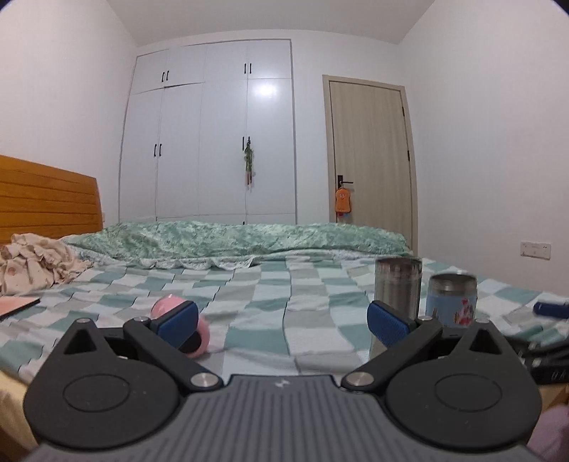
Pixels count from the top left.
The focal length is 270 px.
> Along the viewing direction, how far away is the steel cup near (397, 288) (m)?
0.29
> Say how far the green quilt near (231, 238) is from the spot at (345, 152). I need it in m.
1.64
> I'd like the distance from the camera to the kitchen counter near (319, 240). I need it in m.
no kitchen counter in view
